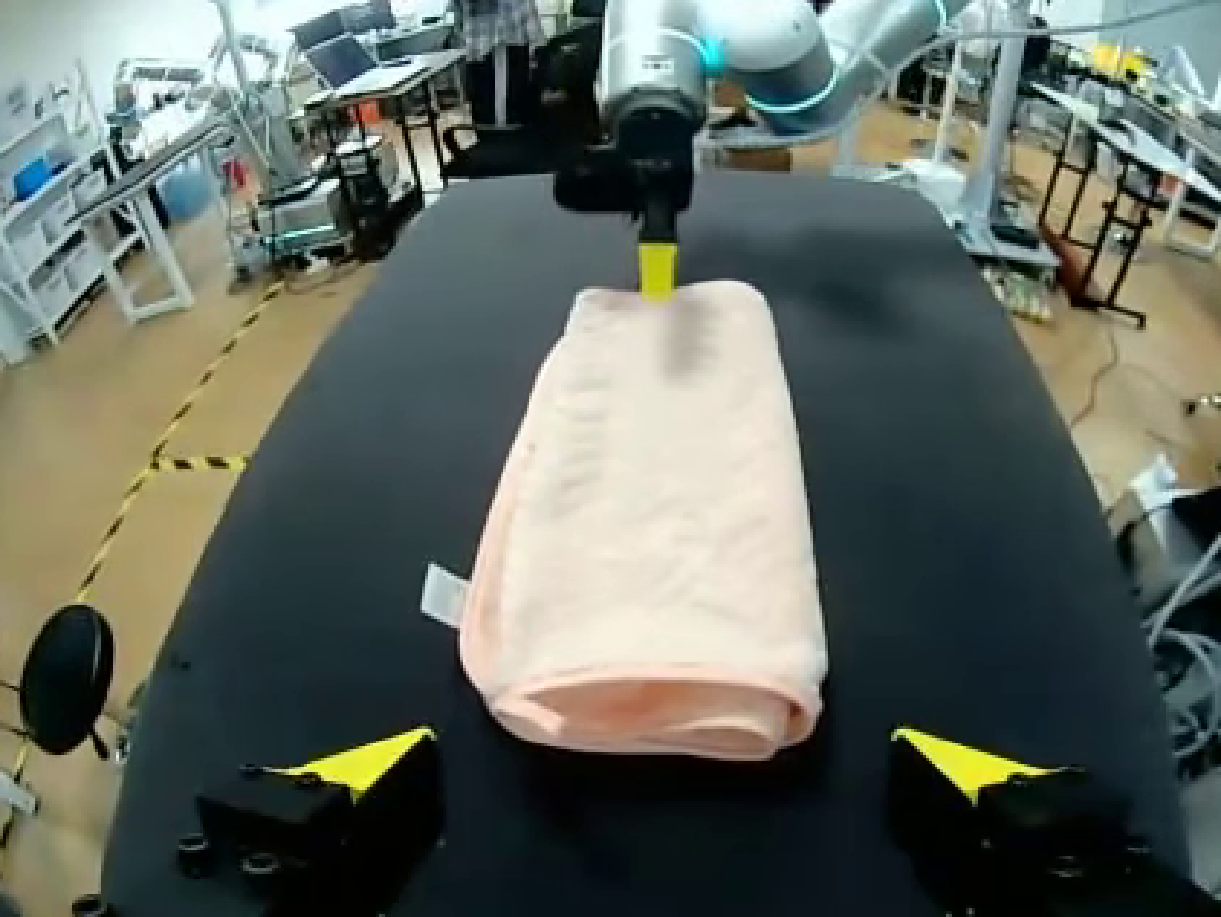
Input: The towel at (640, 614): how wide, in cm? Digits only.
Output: 19
